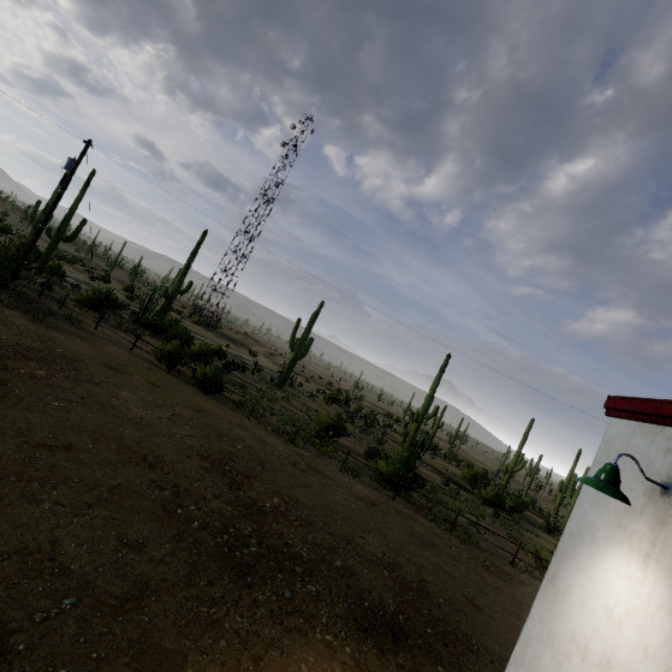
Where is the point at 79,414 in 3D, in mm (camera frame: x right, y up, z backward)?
(-6368, -1944, -9345)

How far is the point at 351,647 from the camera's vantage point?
6253mm

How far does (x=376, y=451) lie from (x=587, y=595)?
69.5 ft

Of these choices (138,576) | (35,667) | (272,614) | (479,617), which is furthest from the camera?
(479,617)

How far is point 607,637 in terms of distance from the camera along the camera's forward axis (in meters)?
3.66

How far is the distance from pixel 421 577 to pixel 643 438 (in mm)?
7647

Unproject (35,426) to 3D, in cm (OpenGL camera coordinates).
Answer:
(-628, -189, -783)

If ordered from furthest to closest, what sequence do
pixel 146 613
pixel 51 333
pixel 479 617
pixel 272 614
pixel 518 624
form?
pixel 51 333 > pixel 518 624 > pixel 479 617 > pixel 272 614 > pixel 146 613

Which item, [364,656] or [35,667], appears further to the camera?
[364,656]

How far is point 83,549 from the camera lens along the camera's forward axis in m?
5.29

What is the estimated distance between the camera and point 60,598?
4.48 m

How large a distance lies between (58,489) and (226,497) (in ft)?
11.7

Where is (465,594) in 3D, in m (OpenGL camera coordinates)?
(3.37, -6.79, -10.42)

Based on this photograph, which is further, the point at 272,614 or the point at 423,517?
the point at 423,517

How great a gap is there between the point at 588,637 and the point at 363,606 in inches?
184

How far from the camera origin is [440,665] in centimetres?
699

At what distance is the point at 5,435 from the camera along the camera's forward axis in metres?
6.99

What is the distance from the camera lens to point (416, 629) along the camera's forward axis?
7656mm

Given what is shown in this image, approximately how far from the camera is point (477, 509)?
85.9ft

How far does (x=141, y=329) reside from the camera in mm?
28325

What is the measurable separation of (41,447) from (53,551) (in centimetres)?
292

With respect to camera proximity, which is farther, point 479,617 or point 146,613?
point 479,617

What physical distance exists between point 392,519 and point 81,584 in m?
11.0
